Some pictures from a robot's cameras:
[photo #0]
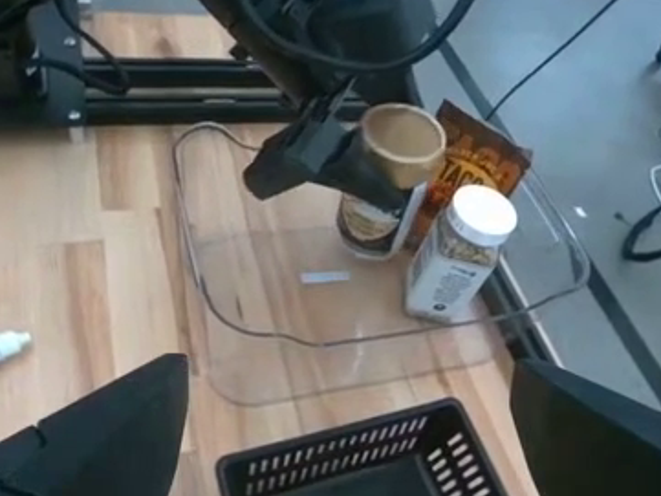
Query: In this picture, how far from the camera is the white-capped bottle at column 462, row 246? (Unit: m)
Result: 0.396 meters.
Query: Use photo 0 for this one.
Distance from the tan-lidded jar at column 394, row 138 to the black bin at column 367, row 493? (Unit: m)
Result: 0.231 meters.
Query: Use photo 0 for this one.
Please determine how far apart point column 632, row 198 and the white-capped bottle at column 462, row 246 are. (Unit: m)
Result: 1.928 meters.
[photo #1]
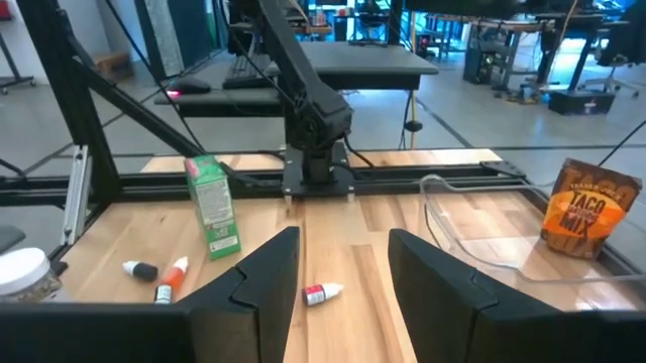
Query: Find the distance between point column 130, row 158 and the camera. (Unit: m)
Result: 2.671 meters.
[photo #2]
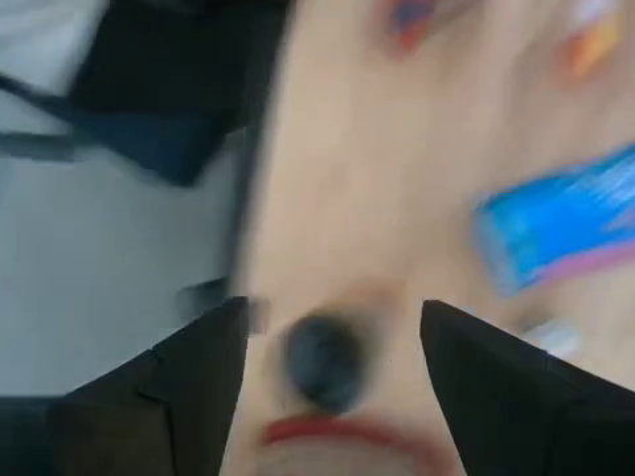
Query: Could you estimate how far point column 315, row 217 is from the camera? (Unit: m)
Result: 0.297 meters.
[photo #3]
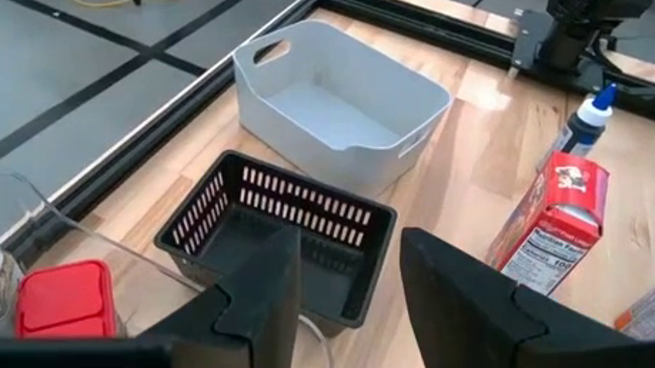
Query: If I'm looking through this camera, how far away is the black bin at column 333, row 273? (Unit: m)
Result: 0.387 meters.
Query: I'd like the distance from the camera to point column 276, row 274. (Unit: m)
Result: 0.079 meters.
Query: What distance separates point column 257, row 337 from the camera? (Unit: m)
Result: 0.063 meters.
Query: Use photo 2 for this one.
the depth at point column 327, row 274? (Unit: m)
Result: 0.296 meters.
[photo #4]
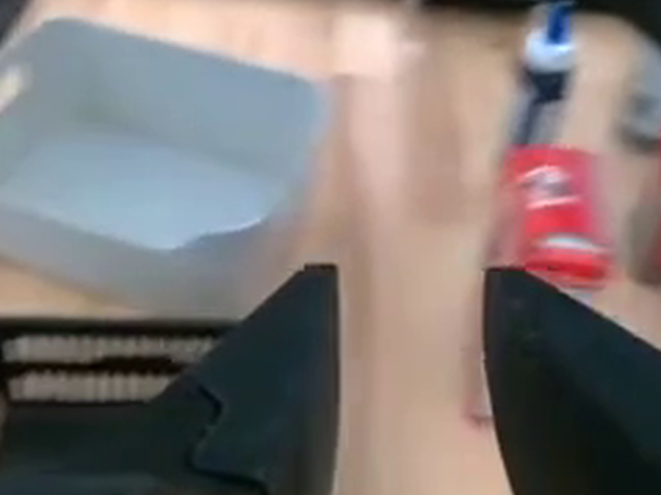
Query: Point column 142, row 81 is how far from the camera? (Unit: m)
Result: 0.554 meters.
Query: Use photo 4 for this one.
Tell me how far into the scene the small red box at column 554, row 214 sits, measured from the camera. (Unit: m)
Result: 0.379 meters.
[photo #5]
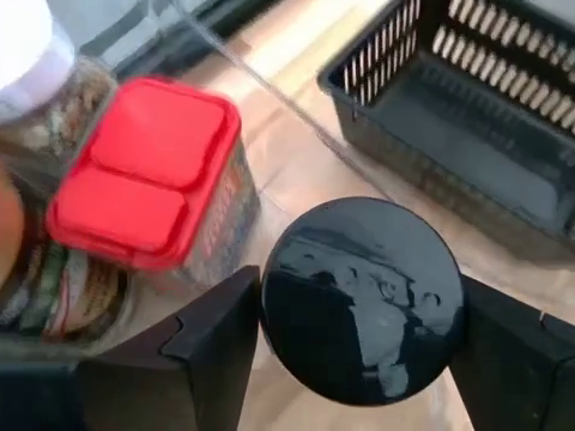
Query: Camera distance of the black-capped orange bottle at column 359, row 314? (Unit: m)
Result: 0.079 meters.
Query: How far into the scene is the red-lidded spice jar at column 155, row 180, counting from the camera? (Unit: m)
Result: 0.128 meters.
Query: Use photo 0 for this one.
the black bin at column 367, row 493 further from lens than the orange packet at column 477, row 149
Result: No.
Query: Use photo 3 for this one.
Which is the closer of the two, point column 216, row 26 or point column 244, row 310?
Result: Point column 244, row 310.
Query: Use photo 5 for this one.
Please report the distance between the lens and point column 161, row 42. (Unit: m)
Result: 0.234 meters.
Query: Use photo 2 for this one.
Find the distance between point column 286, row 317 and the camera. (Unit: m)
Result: 0.305 meters.
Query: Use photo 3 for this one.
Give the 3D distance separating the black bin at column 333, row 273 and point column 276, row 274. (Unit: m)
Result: 0.314 meters.
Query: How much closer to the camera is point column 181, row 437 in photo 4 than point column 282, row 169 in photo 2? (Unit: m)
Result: 0.236 meters.
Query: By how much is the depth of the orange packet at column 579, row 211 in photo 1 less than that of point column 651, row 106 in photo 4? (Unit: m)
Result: 0.174 meters.
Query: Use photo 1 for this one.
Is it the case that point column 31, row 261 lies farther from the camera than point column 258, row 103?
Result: No.
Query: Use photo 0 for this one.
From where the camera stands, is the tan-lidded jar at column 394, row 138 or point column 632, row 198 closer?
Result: The tan-lidded jar at column 394, row 138.
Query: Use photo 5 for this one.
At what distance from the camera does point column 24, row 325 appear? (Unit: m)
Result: 0.122 meters.
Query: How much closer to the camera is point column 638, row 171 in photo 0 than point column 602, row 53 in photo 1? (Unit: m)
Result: 1.542 meters.
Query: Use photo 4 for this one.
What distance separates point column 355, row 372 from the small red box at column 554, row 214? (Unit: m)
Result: 0.146 meters.
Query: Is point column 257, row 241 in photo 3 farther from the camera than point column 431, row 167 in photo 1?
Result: No.
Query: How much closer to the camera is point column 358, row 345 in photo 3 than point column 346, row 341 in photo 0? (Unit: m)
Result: 0.091 meters.
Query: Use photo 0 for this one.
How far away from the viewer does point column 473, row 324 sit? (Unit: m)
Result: 0.475 meters.
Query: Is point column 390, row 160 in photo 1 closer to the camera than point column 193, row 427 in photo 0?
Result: No.
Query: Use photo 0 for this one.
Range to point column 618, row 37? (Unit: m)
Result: 2.842 meters.
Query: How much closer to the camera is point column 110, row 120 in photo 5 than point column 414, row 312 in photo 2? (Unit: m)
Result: 0.145 meters.
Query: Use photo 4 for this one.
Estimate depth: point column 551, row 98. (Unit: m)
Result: 0.549 meters.
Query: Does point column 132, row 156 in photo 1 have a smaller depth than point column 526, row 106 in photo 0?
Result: No.
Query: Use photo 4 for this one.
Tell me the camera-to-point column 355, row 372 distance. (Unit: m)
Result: 0.472 meters.
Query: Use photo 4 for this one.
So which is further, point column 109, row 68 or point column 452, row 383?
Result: Point column 109, row 68.
